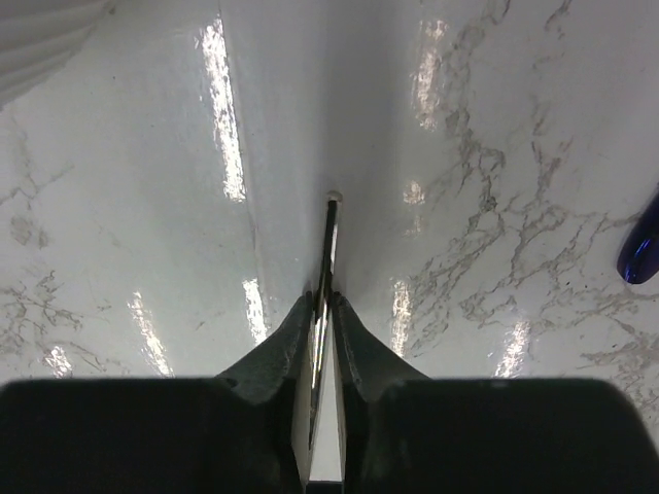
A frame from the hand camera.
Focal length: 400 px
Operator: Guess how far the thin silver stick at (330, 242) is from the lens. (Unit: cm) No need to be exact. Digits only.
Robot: 14
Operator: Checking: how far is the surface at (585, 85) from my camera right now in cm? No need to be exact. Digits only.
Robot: 10
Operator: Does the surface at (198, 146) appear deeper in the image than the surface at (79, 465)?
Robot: Yes.
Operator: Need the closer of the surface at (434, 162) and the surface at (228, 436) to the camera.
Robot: surface at (228, 436)
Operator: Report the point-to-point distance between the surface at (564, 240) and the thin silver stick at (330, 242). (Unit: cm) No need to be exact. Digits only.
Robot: 8
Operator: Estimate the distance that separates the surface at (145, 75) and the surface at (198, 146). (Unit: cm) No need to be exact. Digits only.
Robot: 2
